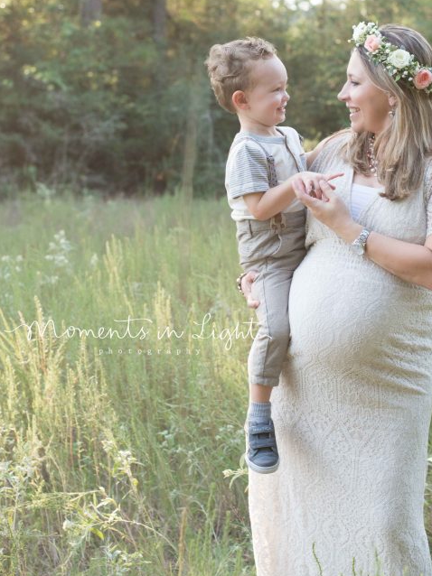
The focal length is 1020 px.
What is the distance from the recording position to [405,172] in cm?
298

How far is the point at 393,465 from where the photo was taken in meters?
3.13

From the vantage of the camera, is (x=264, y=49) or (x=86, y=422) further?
(x=86, y=422)

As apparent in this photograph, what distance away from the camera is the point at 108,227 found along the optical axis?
9.75 m

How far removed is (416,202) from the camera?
9.90ft

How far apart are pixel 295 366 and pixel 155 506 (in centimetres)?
160

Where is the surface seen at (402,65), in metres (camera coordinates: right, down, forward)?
(0.55, -0.66, 2.96)

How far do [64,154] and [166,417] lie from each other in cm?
1186

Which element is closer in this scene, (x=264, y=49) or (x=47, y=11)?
(x=264, y=49)

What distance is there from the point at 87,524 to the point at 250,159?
4.41 ft

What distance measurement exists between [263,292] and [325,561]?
2.84 ft

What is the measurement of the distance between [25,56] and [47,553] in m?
13.4

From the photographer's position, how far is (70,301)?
5.98 meters

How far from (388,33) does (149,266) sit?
3932 millimetres

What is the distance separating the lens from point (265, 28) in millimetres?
18267

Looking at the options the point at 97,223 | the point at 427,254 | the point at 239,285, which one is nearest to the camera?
the point at 427,254

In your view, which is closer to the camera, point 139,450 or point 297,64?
point 139,450

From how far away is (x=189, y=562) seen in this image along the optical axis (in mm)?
3638

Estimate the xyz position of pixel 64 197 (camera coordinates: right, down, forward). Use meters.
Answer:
(-1.98, -1.19, 13.39)

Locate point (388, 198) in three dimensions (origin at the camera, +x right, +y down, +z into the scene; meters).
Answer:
(0.52, -0.27, 3.06)

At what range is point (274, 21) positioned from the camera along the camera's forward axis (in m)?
18.4

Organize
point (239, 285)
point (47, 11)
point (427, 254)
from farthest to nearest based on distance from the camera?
point (47, 11) → point (239, 285) → point (427, 254)

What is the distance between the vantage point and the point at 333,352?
308 centimetres
